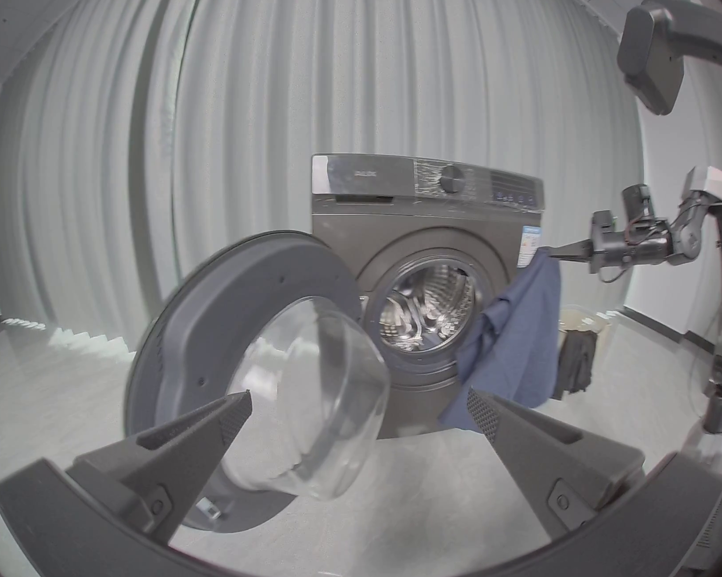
larger camera distance the point at 326,194 or the point at 436,89: The point at 436,89.
distance from the point at 238,131 to the point at 413,152: 79.6 centimeters.
viewer distance to the point at 498,196: 47.1 centimeters.
